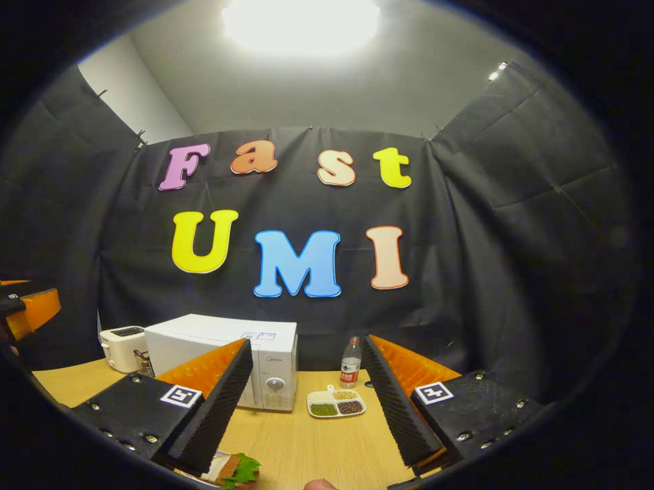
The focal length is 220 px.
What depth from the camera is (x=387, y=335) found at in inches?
31.93

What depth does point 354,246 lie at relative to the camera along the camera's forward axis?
901 millimetres

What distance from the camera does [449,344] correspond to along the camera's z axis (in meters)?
0.779

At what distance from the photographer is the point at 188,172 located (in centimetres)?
91.0

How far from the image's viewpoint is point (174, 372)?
0.074m

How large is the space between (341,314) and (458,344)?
593mm

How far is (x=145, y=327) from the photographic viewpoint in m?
0.704

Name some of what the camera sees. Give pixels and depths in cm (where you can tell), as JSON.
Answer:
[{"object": "food", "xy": [234, 469]}, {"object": "toaster", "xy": [121, 347]}, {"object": "microwave oven", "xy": [275, 361], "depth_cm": 42.5}, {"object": "bottle", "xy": [350, 370], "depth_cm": 58.3}]

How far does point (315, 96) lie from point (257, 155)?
5.053 feet

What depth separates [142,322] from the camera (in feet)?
2.318

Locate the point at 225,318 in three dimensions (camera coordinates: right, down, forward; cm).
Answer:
(-37.6, 31.8, 70.9)

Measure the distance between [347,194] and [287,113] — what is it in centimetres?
192.4

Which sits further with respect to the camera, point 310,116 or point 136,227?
point 310,116

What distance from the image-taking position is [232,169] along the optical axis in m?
0.941

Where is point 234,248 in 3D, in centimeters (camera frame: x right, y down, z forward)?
(-38.3, 1.4, 84.5)

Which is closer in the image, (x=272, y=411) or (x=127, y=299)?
(x=272, y=411)

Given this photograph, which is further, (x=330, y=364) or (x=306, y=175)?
(x=306, y=175)

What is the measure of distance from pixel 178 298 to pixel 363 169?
1.106 m
